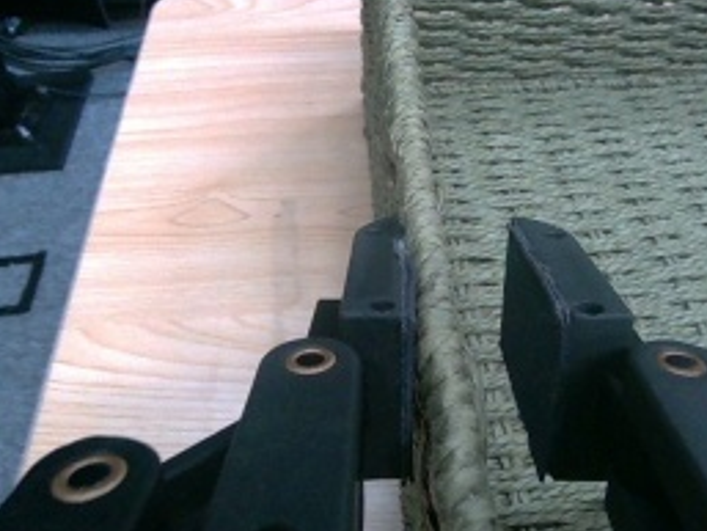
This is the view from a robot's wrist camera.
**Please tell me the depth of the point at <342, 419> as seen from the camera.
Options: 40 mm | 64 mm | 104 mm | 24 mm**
64 mm

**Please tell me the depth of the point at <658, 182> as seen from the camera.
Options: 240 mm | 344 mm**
240 mm

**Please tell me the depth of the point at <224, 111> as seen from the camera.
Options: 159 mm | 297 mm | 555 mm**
297 mm

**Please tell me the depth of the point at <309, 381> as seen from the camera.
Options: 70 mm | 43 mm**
70 mm

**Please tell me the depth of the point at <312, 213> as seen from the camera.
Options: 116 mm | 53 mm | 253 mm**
253 mm

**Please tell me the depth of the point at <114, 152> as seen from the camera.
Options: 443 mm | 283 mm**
283 mm

